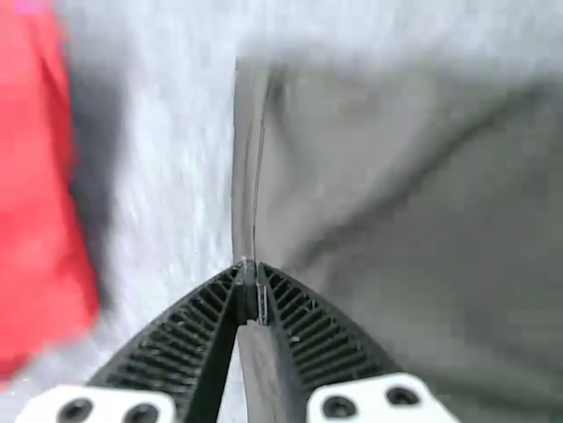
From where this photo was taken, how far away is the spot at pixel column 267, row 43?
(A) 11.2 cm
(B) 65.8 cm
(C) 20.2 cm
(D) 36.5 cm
(C)
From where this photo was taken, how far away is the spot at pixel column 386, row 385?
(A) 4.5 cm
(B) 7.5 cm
(B)
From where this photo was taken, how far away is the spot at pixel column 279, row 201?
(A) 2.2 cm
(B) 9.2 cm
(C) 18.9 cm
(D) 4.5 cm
(C)
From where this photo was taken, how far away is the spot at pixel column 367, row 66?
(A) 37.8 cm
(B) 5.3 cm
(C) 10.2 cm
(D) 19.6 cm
(D)
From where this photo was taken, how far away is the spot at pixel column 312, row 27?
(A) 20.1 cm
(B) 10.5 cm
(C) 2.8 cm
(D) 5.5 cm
(A)
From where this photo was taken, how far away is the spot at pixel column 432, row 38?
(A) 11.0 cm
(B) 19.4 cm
(B)
